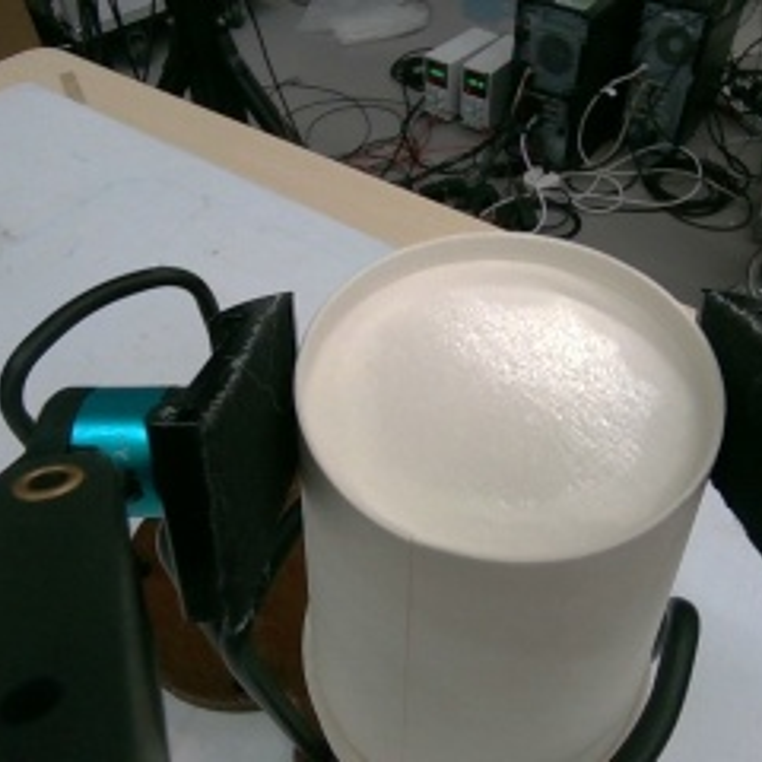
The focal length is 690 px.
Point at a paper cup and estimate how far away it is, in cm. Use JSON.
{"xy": [509, 379], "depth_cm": 9.3}
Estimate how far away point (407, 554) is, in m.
0.079
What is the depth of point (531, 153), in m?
1.645
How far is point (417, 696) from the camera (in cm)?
9.5
